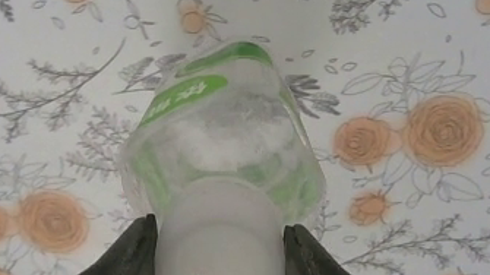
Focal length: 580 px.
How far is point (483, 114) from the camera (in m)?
0.286
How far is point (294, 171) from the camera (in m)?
0.181
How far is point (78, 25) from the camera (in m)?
0.281
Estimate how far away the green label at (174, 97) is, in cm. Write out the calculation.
Actual span ≈ 2.7 cm
Endpoints: (148, 110), (221, 76)
Span in the image = √((221 − 148)² + (110 − 76)²) = 81 px
Depth = focal length × actual span / span in the image = 580 × 2.7 / 81 = 19.3 cm
